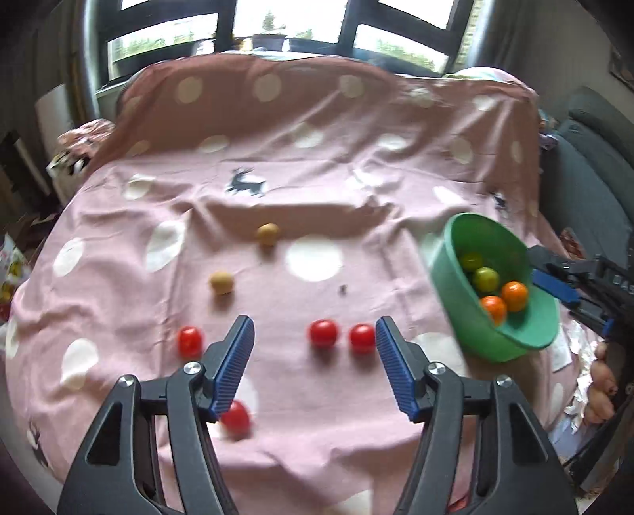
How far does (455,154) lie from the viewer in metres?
0.496

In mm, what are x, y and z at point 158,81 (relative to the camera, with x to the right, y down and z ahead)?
(-373, -415, 359)

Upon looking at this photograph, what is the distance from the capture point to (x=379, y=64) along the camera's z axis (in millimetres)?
973

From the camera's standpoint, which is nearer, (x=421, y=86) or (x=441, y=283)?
(x=441, y=283)

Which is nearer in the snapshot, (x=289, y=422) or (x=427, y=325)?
(x=289, y=422)

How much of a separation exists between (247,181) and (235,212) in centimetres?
10.7

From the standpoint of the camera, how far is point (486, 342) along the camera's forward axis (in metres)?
0.182

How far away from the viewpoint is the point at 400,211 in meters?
0.330

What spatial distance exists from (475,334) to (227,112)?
0.589 m

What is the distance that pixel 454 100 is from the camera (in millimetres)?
485

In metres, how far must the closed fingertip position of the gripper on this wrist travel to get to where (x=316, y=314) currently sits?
0.117

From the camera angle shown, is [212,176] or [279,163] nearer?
[212,176]

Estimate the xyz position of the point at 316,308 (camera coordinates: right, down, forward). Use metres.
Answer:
(-0.001, 0.052, 0.250)

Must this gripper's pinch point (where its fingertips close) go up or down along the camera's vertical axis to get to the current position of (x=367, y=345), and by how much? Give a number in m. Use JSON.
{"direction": "down", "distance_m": 0.043}

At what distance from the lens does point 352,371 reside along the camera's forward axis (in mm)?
208

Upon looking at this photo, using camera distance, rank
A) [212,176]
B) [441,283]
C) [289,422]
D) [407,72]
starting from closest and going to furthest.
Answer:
1. [289,422]
2. [441,283]
3. [212,176]
4. [407,72]

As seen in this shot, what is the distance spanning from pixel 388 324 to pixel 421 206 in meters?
0.341

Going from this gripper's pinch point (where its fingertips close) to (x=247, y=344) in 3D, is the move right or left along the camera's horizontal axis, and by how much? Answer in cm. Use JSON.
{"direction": "left", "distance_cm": 3.2}

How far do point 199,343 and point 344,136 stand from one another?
462 mm

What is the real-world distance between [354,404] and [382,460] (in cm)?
6.1

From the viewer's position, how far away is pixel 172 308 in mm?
198

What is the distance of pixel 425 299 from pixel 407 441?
14.6 cm

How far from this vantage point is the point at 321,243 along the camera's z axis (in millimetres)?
308

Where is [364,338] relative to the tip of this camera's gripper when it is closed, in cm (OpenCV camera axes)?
(4.3, 3.7, 7.9)

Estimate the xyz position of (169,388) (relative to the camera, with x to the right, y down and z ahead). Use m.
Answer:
(-0.048, 0.042, 0.060)

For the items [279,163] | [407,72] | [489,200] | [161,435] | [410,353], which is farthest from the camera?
[407,72]

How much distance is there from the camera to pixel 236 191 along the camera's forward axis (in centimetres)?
35.0
